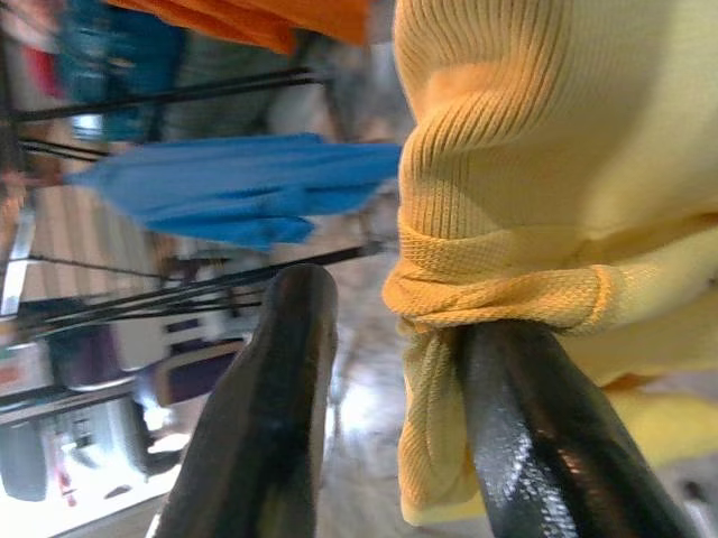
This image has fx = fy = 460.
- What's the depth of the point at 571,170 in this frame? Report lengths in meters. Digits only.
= 0.079
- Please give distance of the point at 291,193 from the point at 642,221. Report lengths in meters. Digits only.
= 0.667
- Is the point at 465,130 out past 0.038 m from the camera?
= Yes
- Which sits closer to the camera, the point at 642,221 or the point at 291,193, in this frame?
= point at 642,221
